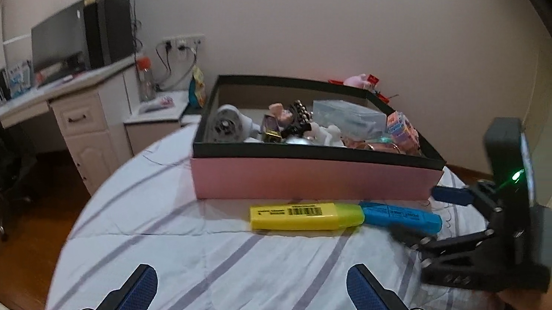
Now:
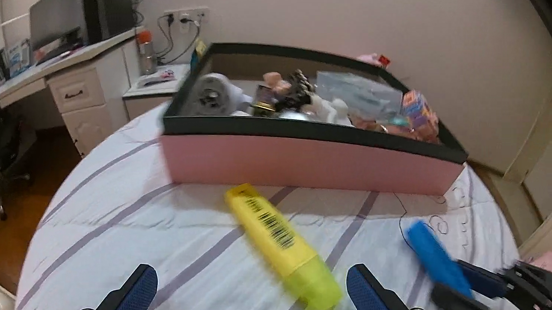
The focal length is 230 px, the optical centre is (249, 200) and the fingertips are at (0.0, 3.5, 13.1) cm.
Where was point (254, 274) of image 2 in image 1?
[276, 267]
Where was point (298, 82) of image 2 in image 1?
[299, 112]
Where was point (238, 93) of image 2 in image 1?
[249, 122]
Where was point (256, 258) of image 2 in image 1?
[276, 254]
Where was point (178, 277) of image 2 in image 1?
[213, 272]
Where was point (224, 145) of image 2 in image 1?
[243, 166]
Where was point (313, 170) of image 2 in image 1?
[315, 184]
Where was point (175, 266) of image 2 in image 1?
[209, 264]
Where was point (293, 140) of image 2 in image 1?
[298, 160]
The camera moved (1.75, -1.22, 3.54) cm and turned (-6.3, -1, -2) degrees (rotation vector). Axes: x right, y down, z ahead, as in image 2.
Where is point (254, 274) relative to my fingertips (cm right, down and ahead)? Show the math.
Match in image 1: (276, 267)
Lens distortion: small
Without the rotation = (276, 267) rotated by (6.3, 1, 2) degrees = (277, 241)
Parallax in y = 241 - 274 = -33 px
Pixels from centre = 241 - 200 = 41 px
Depth = (focal length × move down - pixels from centre × move ahead) / parallax = (230 × (-1.22) - 41 × 3.54) / (-33) = (-280.6 - 145.14) / (-33) = -425.74 / (-33) = 12.9 cm
Right of the camera ≈ 0.3 cm
Down from the camera ≈ 4.4 cm
Offset = (right, down, depth) - fingertips = (0.3, 4.4, 12.9) - (0.0, 3.5, 13.1) = (0.3, 0.9, -0.2) cm
Between the fingers? yes
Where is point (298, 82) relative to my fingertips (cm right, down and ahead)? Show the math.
Match in image 1: (299, 112)
Lens distortion: too large to triangulate
Estimated depth ≈ 18.8 cm
Right of the camera ≈ 4.5 cm
Down from the camera ≈ -10.8 cm
Offset = (right, down, depth) - fingertips = (4.5, -10.8, 18.8) - (0.0, 3.5, 13.1) = (4.5, -14.3, 5.7) cm
Between the fingers? no
